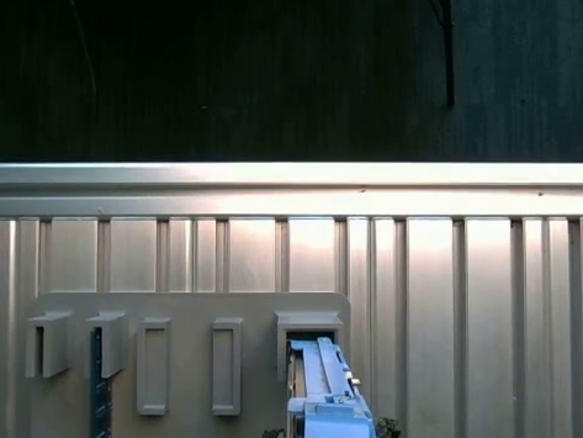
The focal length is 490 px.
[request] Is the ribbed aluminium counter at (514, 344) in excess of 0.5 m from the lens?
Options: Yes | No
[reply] No
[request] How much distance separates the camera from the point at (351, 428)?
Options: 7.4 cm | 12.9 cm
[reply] 12.9 cm
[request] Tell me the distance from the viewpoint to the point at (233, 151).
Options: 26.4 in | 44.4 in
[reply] 44.4 in
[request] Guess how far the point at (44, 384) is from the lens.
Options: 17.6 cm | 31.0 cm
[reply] 31.0 cm
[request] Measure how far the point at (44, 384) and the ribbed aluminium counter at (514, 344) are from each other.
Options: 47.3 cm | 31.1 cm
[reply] 31.1 cm
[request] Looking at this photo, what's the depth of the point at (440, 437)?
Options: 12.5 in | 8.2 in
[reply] 12.5 in
